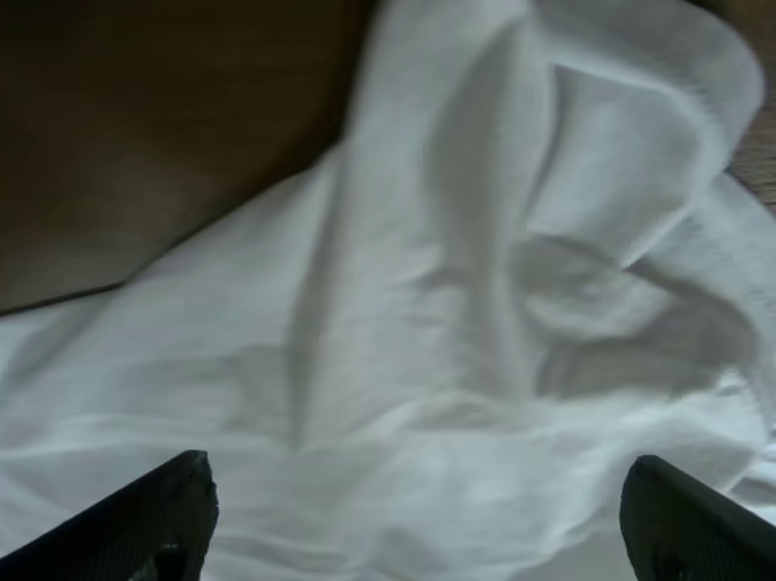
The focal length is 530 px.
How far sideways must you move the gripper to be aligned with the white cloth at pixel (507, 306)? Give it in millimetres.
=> For the white cloth at pixel (507, 306): 31 millimetres to the right.
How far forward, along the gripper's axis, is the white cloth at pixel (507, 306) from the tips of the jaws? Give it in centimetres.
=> Looks like 9.5 centimetres.
